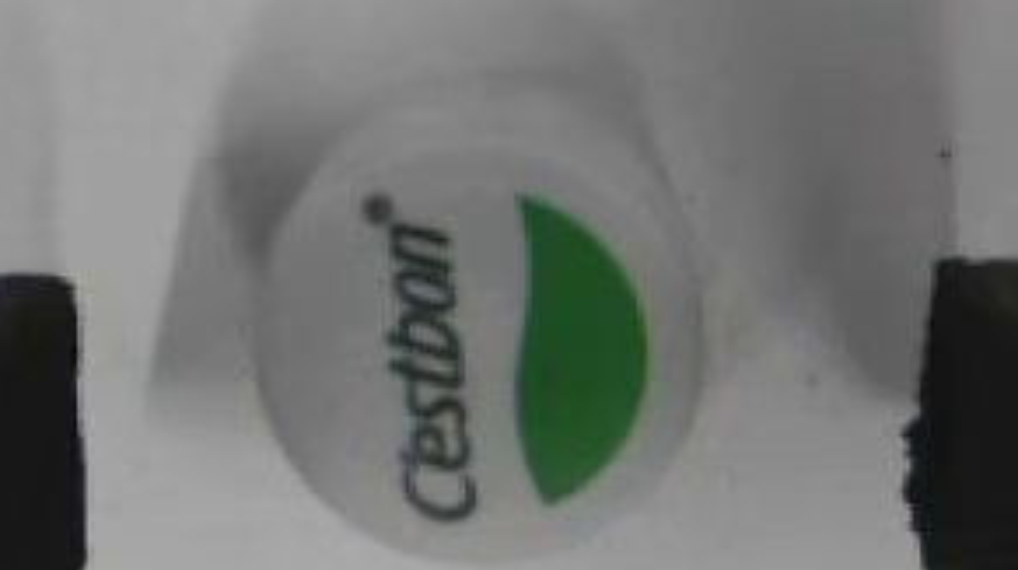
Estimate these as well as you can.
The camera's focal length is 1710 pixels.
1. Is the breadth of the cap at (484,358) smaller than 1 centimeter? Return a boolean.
False
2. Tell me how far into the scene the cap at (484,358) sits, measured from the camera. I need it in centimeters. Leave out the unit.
10.9
